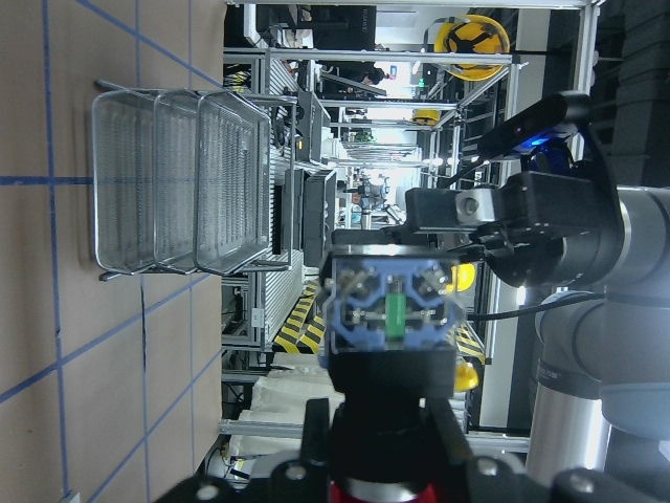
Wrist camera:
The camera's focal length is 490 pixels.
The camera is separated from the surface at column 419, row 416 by 12.9 centimeters.
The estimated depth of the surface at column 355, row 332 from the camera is 12.2 centimeters.
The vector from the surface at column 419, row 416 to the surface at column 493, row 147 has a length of 27.7 centimeters.
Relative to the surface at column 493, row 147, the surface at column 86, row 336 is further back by 33.9 centimeters.
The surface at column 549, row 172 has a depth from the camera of 31.9 centimeters.
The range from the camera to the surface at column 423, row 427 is 13.1 centimeters.
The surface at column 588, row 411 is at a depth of 47.1 centimeters.
